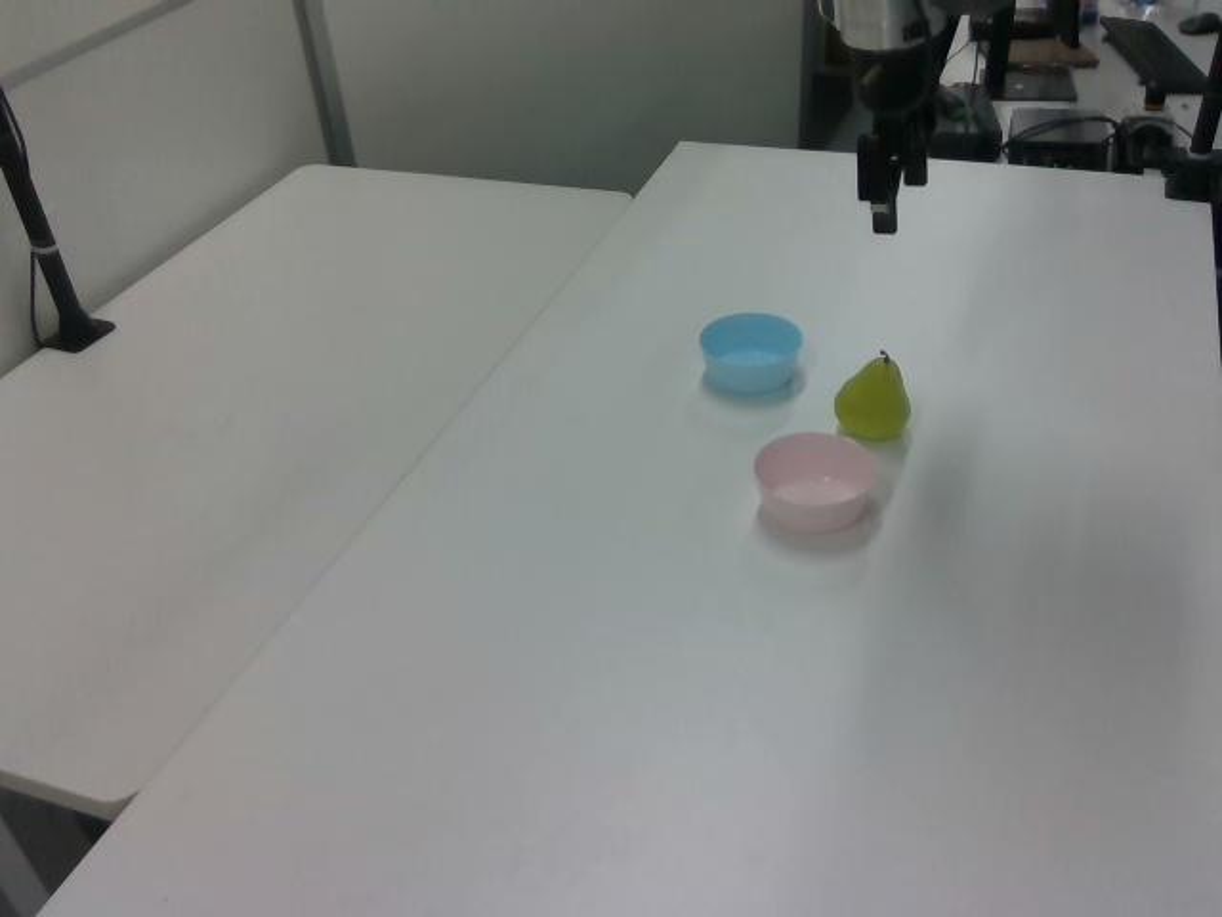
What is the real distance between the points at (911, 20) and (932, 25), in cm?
2.4
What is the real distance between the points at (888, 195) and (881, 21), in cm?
14.6
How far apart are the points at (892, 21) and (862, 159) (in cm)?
11.5
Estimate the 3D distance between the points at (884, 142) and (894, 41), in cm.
8.2
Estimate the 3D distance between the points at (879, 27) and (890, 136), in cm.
9.7
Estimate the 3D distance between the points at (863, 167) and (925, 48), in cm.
10.8
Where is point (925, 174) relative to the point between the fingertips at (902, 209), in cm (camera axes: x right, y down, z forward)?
2.6, -3.6, 1.4
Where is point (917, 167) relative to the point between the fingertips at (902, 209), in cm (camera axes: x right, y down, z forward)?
1.8, -4.3, 1.3
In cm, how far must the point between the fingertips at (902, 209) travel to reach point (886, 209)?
6.5
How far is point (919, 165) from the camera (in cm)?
111.8
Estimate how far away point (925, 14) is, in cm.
95.6
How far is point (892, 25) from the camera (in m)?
0.957
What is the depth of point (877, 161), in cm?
100.9
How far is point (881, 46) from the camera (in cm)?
97.1
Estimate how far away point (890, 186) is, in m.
1.039
